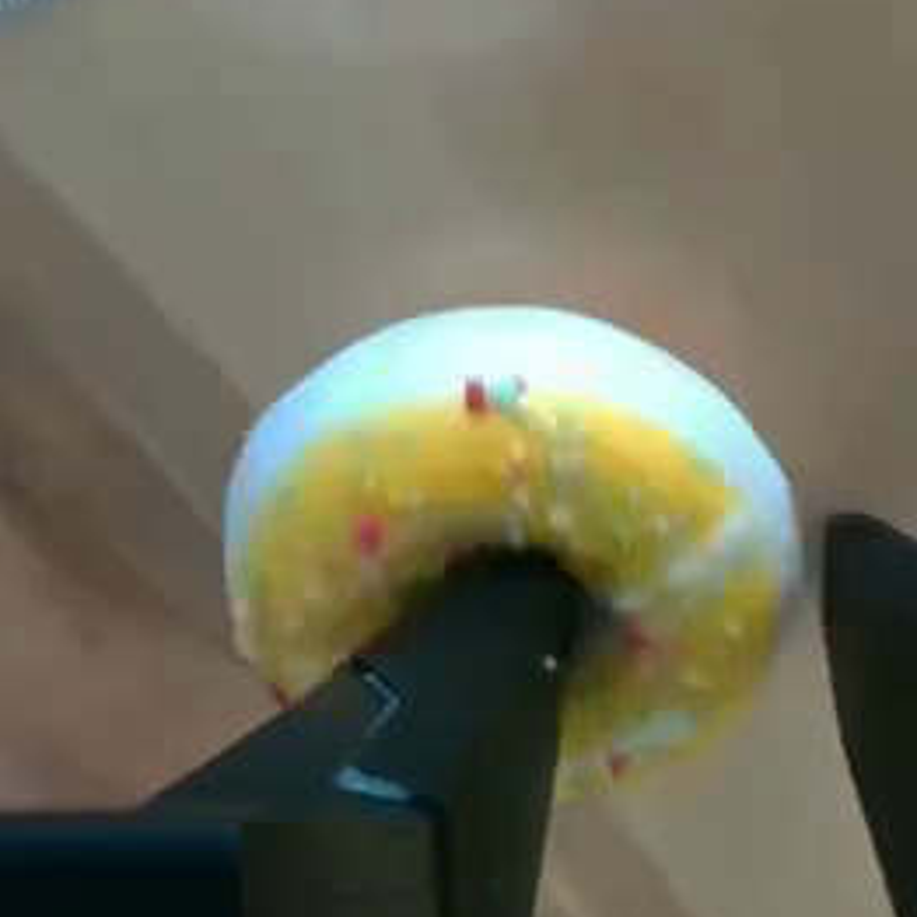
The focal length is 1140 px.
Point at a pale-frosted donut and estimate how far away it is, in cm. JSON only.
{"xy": [498, 425], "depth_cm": 9.2}
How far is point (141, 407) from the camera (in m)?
0.113
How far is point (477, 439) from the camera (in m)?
0.092
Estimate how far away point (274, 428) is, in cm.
10.0
